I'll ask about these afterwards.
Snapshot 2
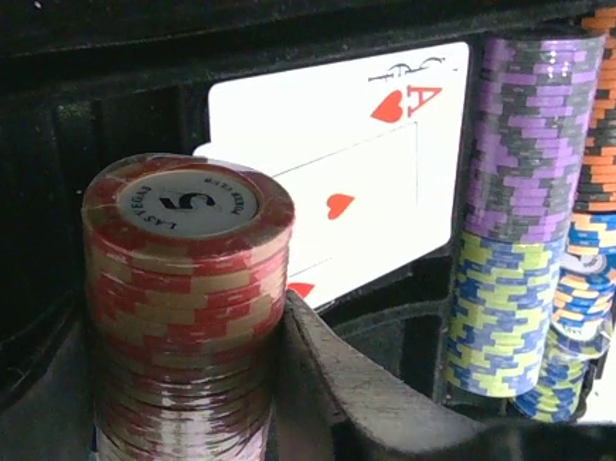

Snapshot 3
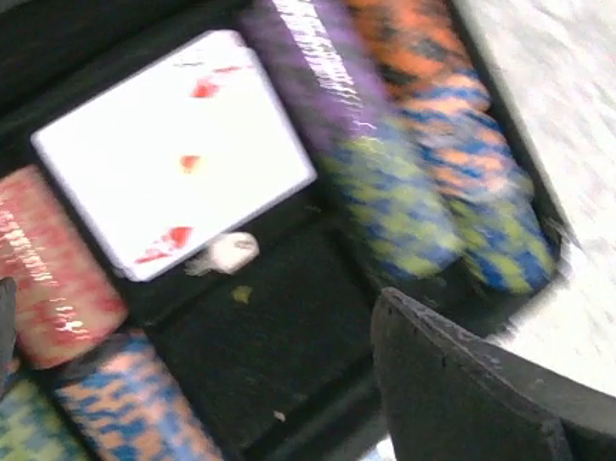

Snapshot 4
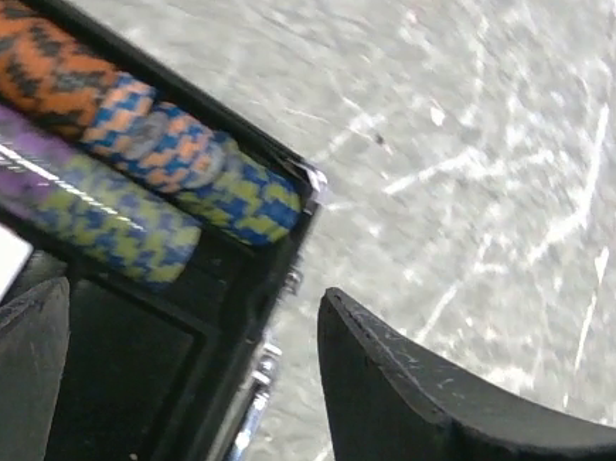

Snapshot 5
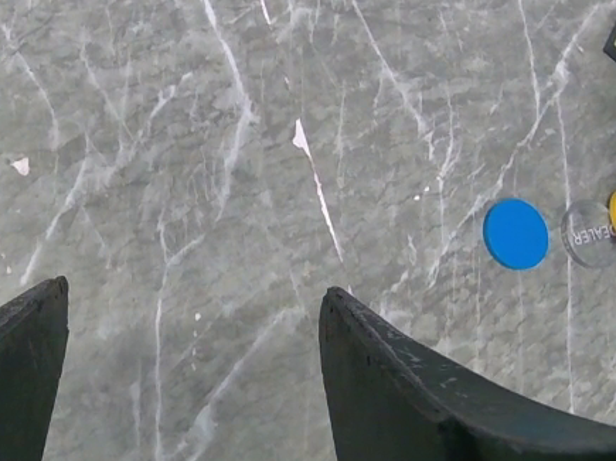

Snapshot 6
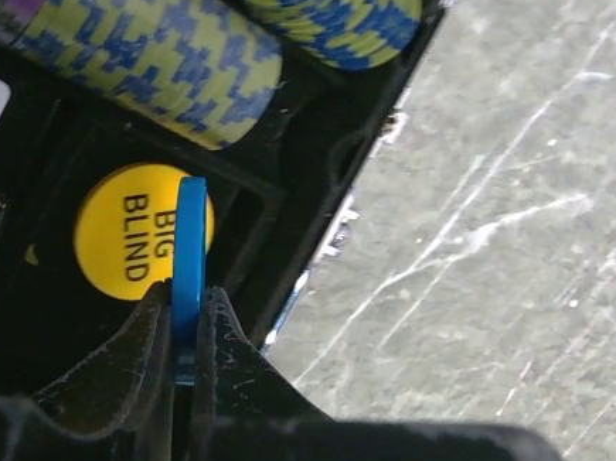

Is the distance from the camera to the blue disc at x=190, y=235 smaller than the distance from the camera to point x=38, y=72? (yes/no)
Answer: Yes.
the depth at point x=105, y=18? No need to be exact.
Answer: 139 mm.
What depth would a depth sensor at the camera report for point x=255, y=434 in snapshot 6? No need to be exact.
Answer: 33 mm.
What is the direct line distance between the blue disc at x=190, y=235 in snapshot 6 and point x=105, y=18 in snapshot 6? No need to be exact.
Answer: 57 mm.
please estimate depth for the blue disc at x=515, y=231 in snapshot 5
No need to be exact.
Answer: 454 mm.
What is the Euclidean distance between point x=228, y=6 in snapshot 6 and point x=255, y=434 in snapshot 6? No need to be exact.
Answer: 155 mm.
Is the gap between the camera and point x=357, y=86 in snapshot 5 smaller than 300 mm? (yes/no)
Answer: No.
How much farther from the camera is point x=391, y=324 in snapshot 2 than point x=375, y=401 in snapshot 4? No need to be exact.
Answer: 143 mm.
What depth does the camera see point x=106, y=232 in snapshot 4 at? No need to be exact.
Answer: 254 mm.
